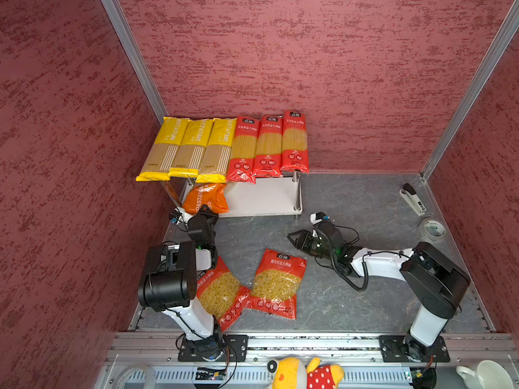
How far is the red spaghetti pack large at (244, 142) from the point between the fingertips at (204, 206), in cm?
31.5
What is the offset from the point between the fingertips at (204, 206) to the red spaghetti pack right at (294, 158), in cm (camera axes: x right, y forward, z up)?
34.4, -18.8, 15.4
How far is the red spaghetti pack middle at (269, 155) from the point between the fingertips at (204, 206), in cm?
36.4
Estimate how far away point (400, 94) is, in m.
0.945
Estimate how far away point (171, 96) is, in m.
0.960
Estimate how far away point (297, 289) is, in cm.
86.1
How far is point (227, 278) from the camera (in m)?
0.864
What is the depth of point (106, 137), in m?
0.732
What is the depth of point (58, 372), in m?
0.589
